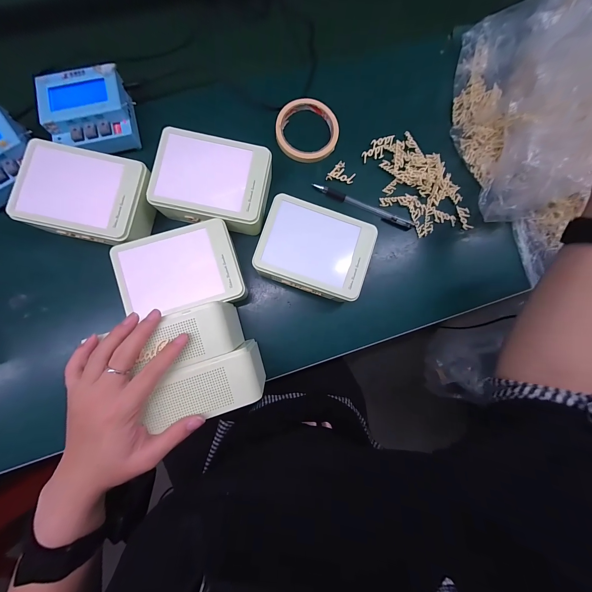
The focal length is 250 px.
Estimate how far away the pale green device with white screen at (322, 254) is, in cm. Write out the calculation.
Endpoints: (262, 230), (368, 267)
True size ≈ 14.8 cm
Apparent size = √((368 - 262)² + (267 - 230)²) = 112 px
Distance from the camera = focal length · true size / apparent size = 250 · 14.8 / 112 = 33.0 cm
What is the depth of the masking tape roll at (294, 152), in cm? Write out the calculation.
Endpoints: (307, 98), (307, 163)
True size ≈ 9.7 cm
Apparent size = 163 - 98 = 65 px
Distance from the camera = focal length · true size / apparent size = 250 · 9.7 / 65 = 37.3 cm
